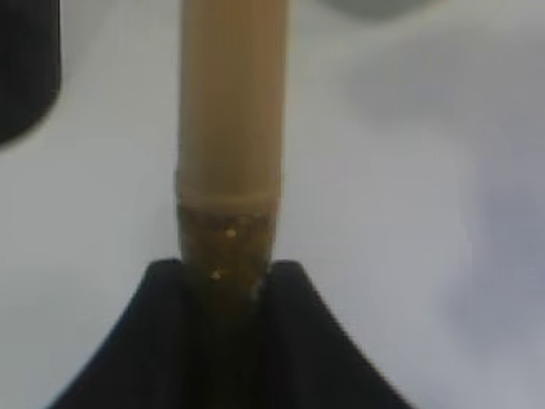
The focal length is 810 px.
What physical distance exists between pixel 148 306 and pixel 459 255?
0.837 ft

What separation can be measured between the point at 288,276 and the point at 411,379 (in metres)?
0.21

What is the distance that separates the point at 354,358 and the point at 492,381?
0.24 metres

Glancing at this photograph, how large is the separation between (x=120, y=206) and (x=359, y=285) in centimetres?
9.8

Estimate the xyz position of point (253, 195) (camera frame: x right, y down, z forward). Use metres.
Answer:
(-0.002, -0.001, 0.104)

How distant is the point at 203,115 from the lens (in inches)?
3.92

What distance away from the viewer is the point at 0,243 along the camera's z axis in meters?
0.30

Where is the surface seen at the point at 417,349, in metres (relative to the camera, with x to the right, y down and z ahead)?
(0.053, 0.053, 0.319)

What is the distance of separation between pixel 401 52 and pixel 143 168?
5.53 inches

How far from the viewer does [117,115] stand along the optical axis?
34.0 cm

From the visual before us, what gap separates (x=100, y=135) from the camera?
0.33 m

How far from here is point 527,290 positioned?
341mm

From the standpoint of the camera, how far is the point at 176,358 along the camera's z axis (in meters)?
0.09

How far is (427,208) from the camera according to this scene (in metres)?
0.35

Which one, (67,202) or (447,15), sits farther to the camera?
(447,15)

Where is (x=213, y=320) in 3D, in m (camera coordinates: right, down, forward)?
(-0.008, 0.015, 0.111)

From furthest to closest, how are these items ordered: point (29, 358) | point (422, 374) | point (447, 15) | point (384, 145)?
point (447, 15) → point (384, 145) → point (422, 374) → point (29, 358)

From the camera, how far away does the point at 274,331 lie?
0.336 ft

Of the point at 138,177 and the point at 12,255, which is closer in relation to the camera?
the point at 12,255

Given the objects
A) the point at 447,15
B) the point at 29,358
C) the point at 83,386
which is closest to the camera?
the point at 83,386

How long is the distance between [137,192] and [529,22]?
0.22 meters

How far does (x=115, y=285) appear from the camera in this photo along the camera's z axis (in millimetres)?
305

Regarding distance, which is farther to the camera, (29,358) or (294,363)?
(29,358)
